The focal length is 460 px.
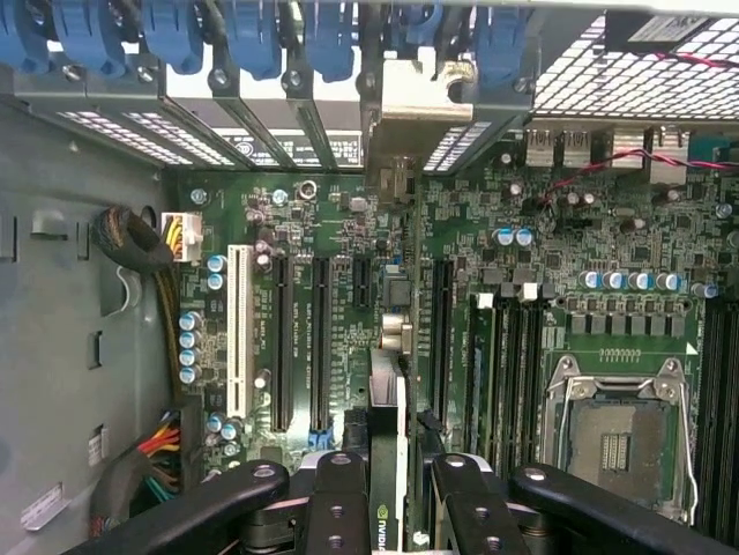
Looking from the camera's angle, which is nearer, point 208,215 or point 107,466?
point 107,466

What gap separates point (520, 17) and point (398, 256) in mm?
139

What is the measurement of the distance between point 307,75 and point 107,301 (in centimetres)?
12.8

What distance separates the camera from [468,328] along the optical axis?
0.24 m

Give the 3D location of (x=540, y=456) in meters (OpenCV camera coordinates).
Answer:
(0.091, 0.091, 0.238)

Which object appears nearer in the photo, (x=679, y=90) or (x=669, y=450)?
(x=679, y=90)

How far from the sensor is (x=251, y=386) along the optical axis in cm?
23.3

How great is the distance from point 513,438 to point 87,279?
212 mm

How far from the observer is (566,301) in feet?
0.77

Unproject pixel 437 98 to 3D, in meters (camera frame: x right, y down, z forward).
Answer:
(0.017, -0.047, 0.115)

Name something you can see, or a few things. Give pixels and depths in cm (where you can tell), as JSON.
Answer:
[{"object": "motherboard", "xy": [554, 231], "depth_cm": 23.3}, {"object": "open CPU socket", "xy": [618, 434], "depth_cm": 23.8}, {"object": "gpu", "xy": [393, 382]}]

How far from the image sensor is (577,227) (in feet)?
0.73

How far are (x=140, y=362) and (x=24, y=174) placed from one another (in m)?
0.10

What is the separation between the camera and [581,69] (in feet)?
0.48

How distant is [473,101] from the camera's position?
12.1 cm

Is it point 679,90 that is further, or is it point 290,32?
point 679,90

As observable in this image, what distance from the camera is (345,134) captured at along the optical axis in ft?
0.55

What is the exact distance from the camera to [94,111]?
0.446 feet
